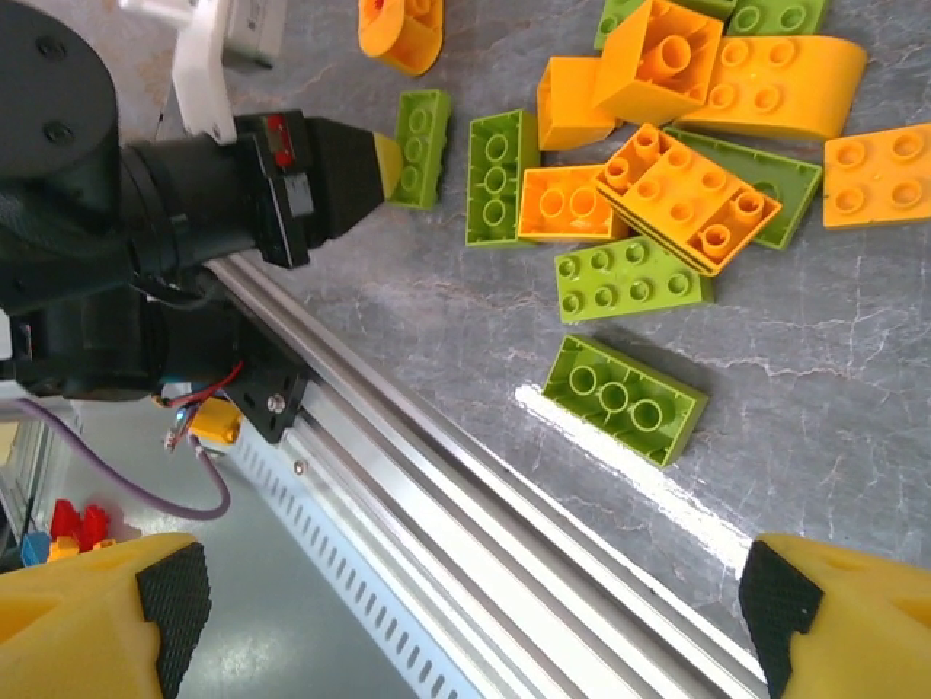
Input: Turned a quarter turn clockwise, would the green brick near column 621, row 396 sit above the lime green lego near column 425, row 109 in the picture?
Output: No.
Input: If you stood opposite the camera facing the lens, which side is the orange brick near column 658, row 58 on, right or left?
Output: Left.
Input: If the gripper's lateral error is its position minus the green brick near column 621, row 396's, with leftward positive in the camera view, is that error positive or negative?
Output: Positive.
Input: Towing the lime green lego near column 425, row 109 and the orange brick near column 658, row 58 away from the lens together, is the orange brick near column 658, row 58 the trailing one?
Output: Yes.
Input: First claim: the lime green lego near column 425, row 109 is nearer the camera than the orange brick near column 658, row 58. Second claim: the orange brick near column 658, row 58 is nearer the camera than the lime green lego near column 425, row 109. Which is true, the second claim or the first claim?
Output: The second claim.
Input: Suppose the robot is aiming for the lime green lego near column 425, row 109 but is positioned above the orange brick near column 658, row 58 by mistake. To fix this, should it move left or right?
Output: Left.
